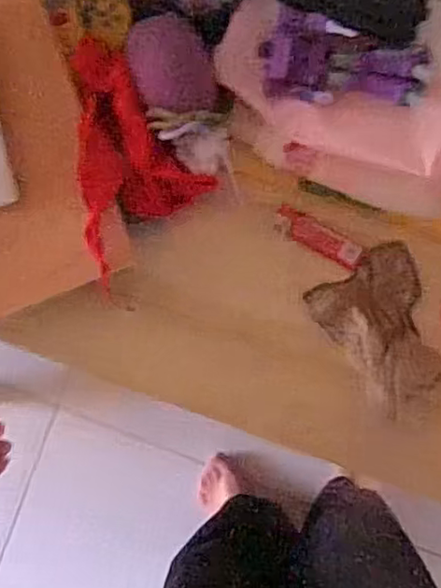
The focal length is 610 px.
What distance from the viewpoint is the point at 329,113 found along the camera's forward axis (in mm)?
479

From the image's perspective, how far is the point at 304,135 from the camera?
0.491 meters

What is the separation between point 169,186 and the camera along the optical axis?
0.495 m

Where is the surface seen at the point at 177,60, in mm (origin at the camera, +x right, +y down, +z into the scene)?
(-35, -195, 497)

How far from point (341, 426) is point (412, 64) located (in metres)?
0.296

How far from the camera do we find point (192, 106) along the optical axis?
0.485m

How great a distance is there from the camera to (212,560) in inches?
29.20

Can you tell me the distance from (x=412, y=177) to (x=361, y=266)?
86 millimetres

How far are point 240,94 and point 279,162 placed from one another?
6.4 centimetres

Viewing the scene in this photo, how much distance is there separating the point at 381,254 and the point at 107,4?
0.325 meters

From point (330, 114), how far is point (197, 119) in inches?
4.15

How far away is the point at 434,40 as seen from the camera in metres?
0.440

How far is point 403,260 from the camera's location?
1.721ft

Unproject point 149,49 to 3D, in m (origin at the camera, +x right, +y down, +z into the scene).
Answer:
(-0.059, -0.205, 0.499)

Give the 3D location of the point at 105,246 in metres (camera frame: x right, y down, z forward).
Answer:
(-0.090, -0.038, 0.475)

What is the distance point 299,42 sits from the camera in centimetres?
46.1

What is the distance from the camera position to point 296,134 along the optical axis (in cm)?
49.2

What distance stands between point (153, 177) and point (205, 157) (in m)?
0.048
